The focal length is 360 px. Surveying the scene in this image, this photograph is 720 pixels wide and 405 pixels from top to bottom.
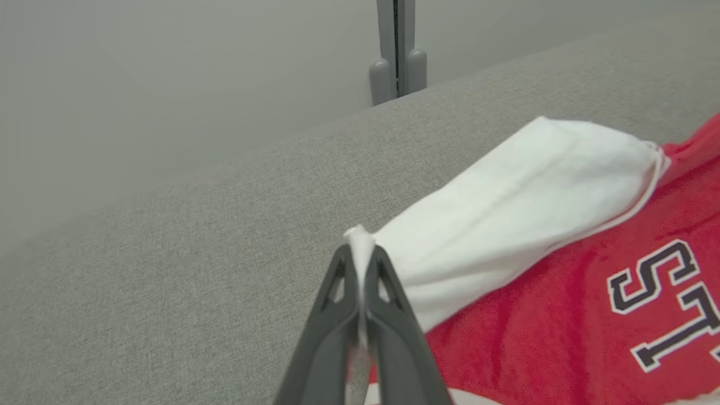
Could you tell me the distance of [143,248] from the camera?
28.0 cm

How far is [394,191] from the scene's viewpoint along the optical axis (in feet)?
0.890

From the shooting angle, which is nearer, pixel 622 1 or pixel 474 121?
pixel 474 121

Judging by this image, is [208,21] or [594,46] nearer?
[594,46]

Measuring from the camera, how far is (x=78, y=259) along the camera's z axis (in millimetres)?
287

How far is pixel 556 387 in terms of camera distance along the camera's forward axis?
0.536ft

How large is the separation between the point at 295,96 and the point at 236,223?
16.10 inches

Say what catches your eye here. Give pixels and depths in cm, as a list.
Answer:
- jersey (558,301): 19.2 cm

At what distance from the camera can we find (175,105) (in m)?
0.571

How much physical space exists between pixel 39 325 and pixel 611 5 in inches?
40.33

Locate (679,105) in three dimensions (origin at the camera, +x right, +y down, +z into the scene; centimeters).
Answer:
(28.1, -8.6, 30.1)

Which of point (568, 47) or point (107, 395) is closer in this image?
point (107, 395)

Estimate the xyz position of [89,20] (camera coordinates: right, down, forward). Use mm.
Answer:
(-344, -233, 462)

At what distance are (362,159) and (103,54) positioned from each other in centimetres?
42.9

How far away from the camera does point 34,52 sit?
0.460 meters

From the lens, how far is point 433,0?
0.605 meters

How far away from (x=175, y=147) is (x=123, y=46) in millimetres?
171

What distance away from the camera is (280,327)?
21.2 cm
